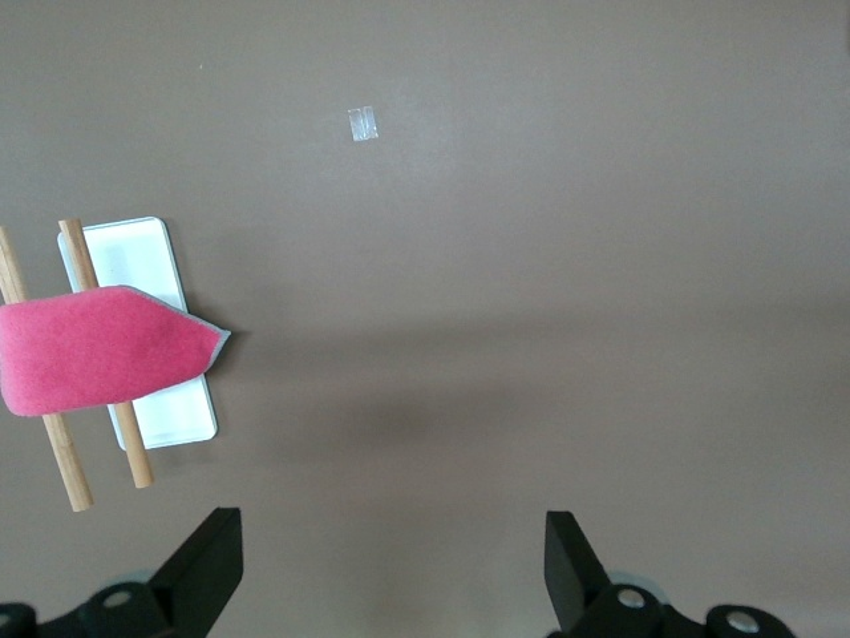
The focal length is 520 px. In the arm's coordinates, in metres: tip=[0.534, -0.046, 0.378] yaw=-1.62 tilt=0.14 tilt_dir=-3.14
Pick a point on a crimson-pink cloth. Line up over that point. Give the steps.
Crimson-pink cloth: pixel (100, 352)
Spot straight below the gripper: (415, 300)
Offset right in the picture ≈ -0.262 m
Offset up in the picture ≈ -0.016 m
Picture right, in the arm's axes = (cos(yaw), sin(yaw)) = (cos(-1.62), sin(-1.62)) = (-0.049, -0.999)
Picture up, in the arm's axes = (-sin(yaw), cos(yaw)) = (0.999, -0.049)
Move = offset right * picture right + offset up * picture up = -0.262 * (-0.049, -0.999) + (-0.016) * (0.999, -0.049) = (-0.003, 0.263) m
Goal = tip + move = (0.534, -0.046) + (-0.003, 0.263) = (0.531, 0.217) m
Length of the move = sqrt((-0.003)^2 + 0.263^2) = 0.263 m
Lined up before moving (within 0.02 m)? 0.263 >= 0.02, so no
